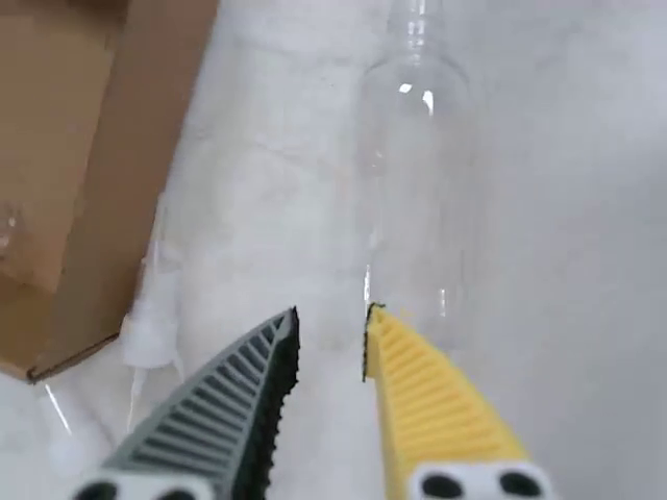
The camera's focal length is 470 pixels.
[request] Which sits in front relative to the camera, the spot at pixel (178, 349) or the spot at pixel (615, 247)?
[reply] the spot at pixel (615, 247)
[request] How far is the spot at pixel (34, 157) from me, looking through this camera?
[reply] 8.5 in
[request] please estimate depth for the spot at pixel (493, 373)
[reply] 7.4 in
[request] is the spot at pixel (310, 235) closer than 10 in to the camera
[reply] yes
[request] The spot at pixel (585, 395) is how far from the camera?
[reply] 7.2 in
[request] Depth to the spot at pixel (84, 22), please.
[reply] 8.1 in
